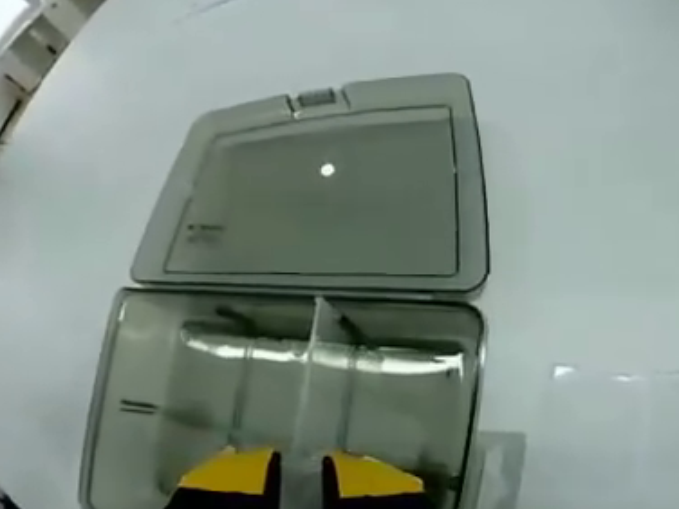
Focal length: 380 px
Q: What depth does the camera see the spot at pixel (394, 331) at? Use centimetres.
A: 15 centimetres
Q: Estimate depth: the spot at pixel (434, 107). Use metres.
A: 0.17 metres
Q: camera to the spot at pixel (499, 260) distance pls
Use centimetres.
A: 16 centimetres
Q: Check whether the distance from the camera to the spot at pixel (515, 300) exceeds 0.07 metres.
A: yes
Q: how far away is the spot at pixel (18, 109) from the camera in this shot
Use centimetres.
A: 318 centimetres
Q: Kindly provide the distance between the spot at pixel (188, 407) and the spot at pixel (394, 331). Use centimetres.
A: 11 centimetres
